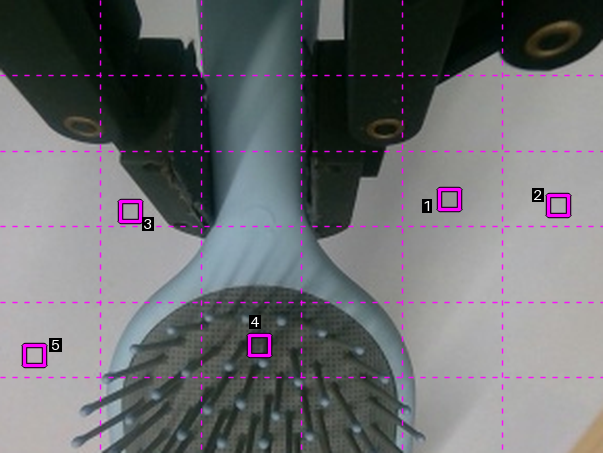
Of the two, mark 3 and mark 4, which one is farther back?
mark 3
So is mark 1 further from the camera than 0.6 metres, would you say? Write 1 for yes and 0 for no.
0
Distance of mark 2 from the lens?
0.261 metres
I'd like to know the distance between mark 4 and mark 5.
0.221 metres
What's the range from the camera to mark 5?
0.250 metres
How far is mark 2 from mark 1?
0.067 metres
